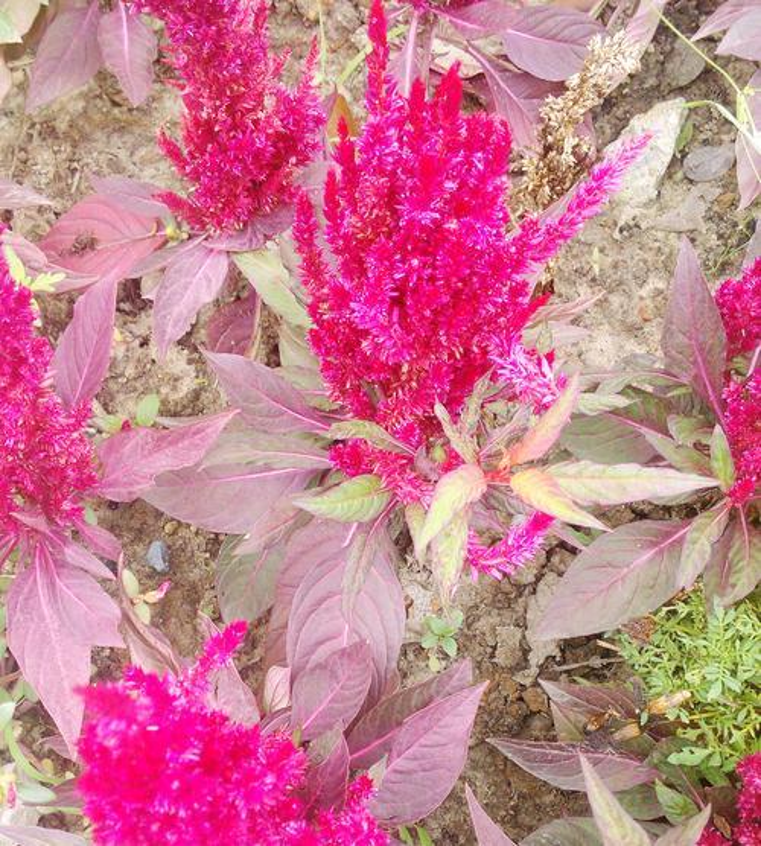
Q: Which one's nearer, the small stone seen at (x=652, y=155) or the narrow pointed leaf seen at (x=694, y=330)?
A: Comparing the small stone seen at (x=652, y=155) and the narrow pointed leaf seen at (x=694, y=330), the smaller distance from the camera belongs to the narrow pointed leaf.
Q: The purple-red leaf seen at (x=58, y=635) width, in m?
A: The purple-red leaf seen at (x=58, y=635) is approximately 0.061 m in width.
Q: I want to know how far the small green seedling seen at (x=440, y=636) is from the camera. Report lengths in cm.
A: Seen from the camera, the small green seedling seen at (x=440, y=636) lies at a depth of 93.9 cm.
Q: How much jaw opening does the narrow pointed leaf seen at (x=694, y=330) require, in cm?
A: Measured across, the narrow pointed leaf seen at (x=694, y=330) comes to 3.5 cm.
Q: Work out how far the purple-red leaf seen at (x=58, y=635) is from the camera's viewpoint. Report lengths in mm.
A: The purple-red leaf seen at (x=58, y=635) has a depth from the camera of 782 mm.
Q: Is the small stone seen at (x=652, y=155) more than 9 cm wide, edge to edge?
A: no
